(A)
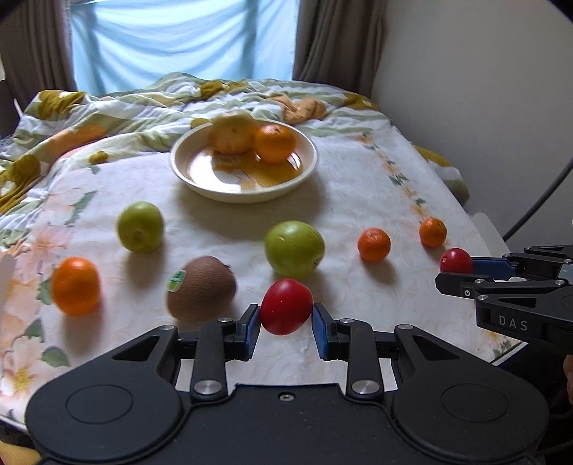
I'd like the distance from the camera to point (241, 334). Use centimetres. The camera is 10.4 cm from point (241, 334).
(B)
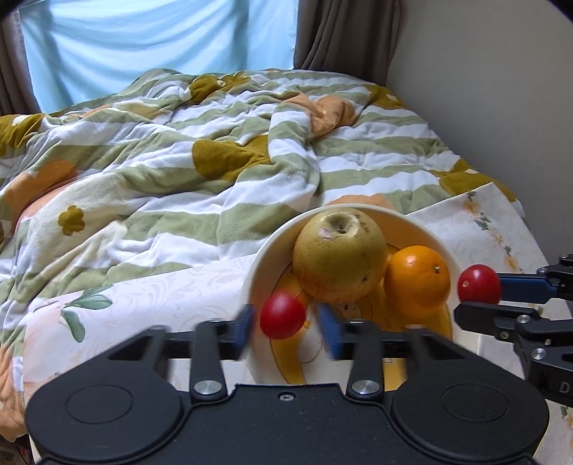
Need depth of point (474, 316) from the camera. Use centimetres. Depth: 11.3 cm.
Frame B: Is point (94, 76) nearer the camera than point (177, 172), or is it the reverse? Point (177, 172) is closer.
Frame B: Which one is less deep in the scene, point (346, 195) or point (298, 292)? Point (298, 292) is closer to the camera.
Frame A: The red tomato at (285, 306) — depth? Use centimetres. I'd estimate 13.8 cm.
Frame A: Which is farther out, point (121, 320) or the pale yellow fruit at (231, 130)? The pale yellow fruit at (231, 130) sits farther back.
